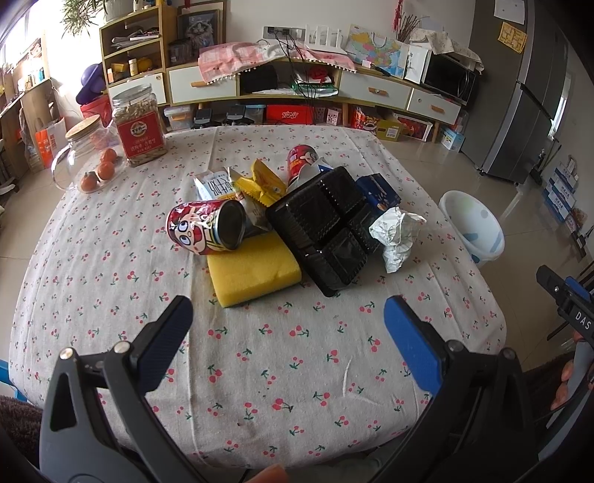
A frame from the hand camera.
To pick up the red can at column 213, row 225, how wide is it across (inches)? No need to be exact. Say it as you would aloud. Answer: two inches
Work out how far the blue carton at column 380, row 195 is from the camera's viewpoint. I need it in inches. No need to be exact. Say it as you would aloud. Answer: eleven inches
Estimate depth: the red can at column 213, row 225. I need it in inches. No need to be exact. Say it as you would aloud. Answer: eight inches
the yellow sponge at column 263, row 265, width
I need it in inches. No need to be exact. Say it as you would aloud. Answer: three inches
